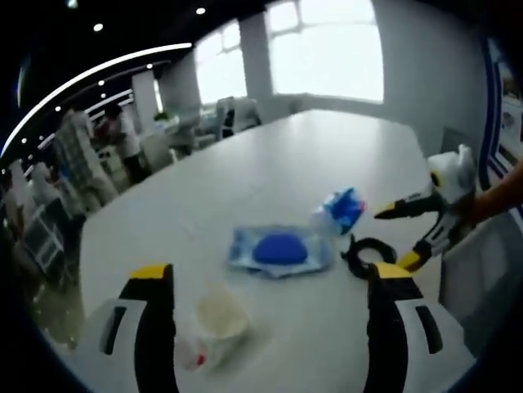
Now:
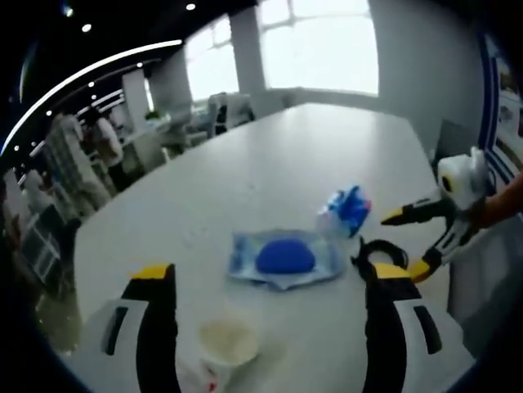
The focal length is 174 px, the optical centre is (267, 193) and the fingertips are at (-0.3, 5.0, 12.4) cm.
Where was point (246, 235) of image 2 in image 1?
[245, 229]
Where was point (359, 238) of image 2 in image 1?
[351, 236]
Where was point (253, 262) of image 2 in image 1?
[251, 252]
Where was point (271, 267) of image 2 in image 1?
[267, 257]
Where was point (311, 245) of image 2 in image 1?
[305, 239]
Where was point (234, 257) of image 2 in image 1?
[234, 248]
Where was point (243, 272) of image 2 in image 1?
[241, 260]
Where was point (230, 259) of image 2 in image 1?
[229, 249]
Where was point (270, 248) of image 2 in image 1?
[267, 241]
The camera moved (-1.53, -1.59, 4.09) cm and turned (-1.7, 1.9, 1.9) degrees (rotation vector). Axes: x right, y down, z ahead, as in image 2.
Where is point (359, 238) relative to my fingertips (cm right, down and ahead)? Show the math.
Same point in image 1: (351, 236)
Lens distortion: too large to triangulate
Estimated depth ≈ 30.8 cm
Right of the camera ≈ 18.6 cm
Down from the camera ≈ 9.2 cm
From the fingertips = (right, down, depth) - fingertips = (18.6, 9.2, 30.8) - (-0.3, 5.0, 12.4) = (18.9, 4.2, 18.4) cm
Between the fingers? no
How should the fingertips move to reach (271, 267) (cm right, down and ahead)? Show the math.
Same point in image 1: (267, 257)
Lens distortion: too large to triangulate
Estimated depth ≈ 29.4 cm
Right of the camera ≈ 0.7 cm
Down from the camera ≈ 13.4 cm
From the fingertips = (right, down, depth) - fingertips = (0.7, 13.4, 29.4) - (-0.3, 5.0, 12.4) = (1.0, 8.4, 17.0) cm
Between the fingers? no
